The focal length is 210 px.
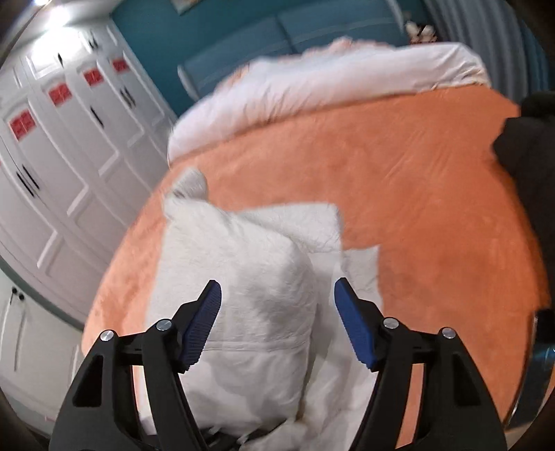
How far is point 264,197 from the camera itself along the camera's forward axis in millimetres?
508

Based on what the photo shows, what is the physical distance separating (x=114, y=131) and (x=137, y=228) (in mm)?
1167

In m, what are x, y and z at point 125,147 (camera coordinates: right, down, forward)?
(-1.262, -0.646, 1.352)

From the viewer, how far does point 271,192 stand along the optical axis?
0.509 meters

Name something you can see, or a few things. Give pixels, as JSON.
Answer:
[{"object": "white padded coat", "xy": [243, 295]}, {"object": "wardrobe", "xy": [52, 156]}]

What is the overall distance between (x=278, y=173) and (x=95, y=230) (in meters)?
1.345

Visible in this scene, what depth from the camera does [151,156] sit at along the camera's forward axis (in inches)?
63.74

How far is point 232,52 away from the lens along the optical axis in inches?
49.94

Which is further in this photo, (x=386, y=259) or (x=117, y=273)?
(x=117, y=273)

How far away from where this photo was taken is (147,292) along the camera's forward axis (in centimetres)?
47.2

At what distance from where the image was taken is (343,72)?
60.4 cm

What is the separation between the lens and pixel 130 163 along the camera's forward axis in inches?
55.21

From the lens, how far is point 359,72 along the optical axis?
582 millimetres

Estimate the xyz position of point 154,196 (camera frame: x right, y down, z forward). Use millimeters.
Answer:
(-610, -145, 933)

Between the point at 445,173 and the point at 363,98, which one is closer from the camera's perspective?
the point at 445,173

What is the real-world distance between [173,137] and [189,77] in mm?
937

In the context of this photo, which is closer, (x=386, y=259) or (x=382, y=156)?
(x=386, y=259)

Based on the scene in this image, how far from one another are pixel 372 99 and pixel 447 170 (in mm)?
466
